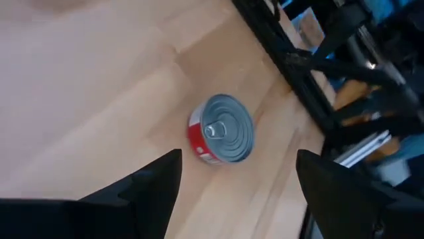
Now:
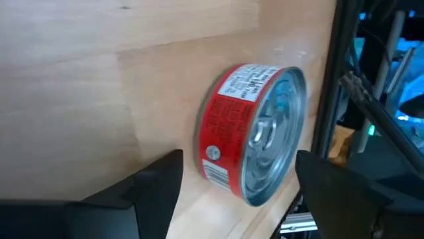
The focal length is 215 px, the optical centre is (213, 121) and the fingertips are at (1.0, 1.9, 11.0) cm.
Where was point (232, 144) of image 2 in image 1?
[199, 144]
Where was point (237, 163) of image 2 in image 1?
[209, 150]
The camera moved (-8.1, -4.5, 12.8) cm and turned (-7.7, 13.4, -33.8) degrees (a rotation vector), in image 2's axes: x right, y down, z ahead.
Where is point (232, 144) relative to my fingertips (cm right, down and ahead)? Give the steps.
Same point in image 1: (199, 144)
Lens distortion: small
Without the rotation = (199, 144) rotated by (7.7, -13.4, 33.8) degrees = (147, 90)
Disparity in x = 147 - 232 = -85 px
Pixels from centre = 147 - 213 = -66 px
Depth = (focal length · move right - pixels from centre · move ahead) / disparity = (215 · (-8.1) - (-66) · 12.8) / (-85) = (-1741.5 - (-844.8)) / (-85) = -896.7 / (-85) = 10.5 cm
Right of the camera = (x - centre x) · depth / focal length = (232 - 213) · 10.5 / 215 = 0.9 cm
Down from the camera = (y - centre y) · depth / focal length = (144 - 121) · 10.5 / 215 = 1.1 cm
From the fingertips = (right, down, depth) - fingertips = (0.9, 1.1, 10.5) - (1.0, 1.9, 11.0) = (-0.1, -0.8, -0.5) cm
Between the fingers? yes
